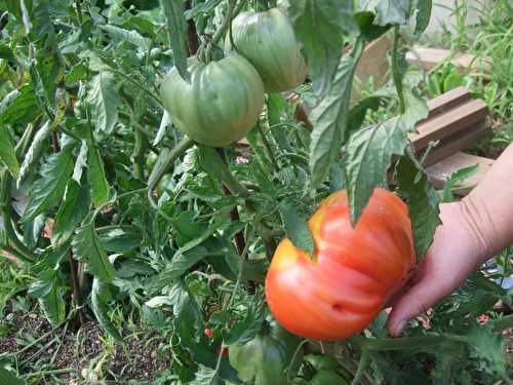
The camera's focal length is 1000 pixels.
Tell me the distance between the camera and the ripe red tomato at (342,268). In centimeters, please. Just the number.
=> 87.0
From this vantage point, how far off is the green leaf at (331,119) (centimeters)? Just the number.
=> 70.3
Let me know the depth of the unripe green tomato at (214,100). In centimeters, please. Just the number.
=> 78.9
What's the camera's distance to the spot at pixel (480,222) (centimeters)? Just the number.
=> 105.1
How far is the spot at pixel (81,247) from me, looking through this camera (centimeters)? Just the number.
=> 91.5
